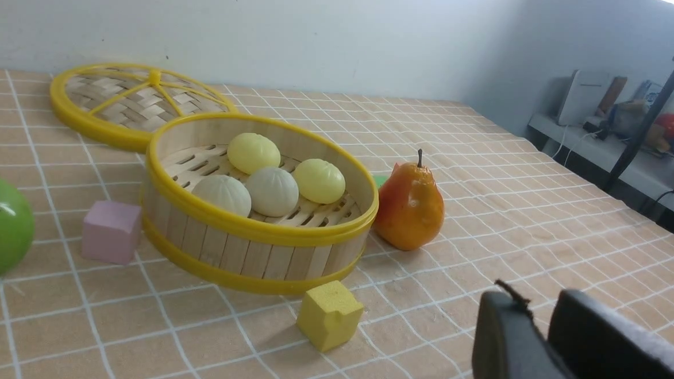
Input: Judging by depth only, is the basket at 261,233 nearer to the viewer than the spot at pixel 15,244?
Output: no
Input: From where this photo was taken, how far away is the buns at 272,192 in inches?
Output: about 18.6 inches
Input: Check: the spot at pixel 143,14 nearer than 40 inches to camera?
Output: yes
